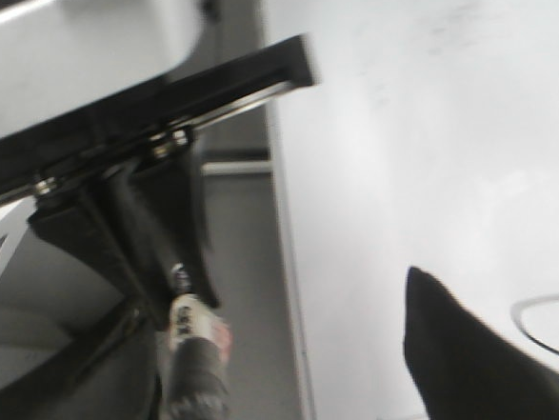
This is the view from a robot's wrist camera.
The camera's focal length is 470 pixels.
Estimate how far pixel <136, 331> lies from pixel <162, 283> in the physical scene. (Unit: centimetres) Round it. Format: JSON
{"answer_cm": 10}
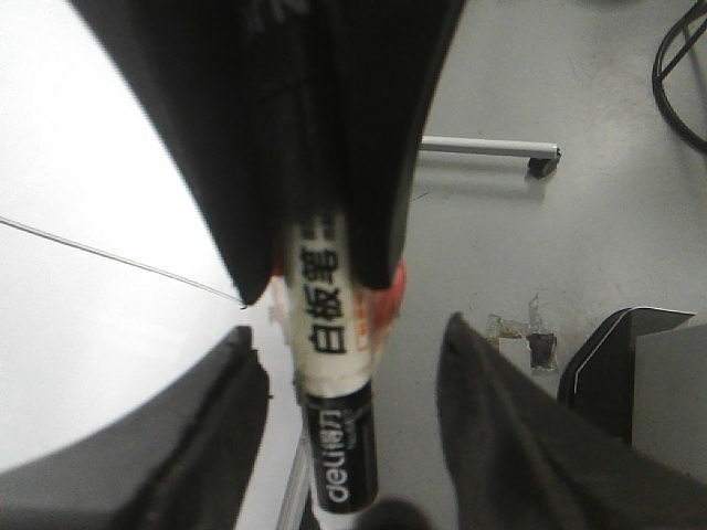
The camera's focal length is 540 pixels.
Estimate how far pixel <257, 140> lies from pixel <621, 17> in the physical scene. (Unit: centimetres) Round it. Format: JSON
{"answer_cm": 154}
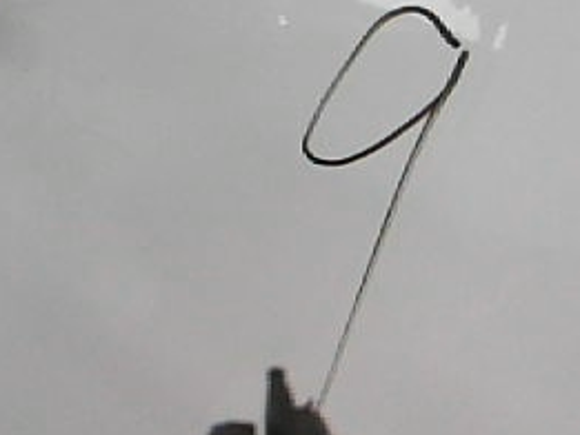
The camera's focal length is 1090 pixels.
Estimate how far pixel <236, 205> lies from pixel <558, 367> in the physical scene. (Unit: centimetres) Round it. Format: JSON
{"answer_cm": 16}
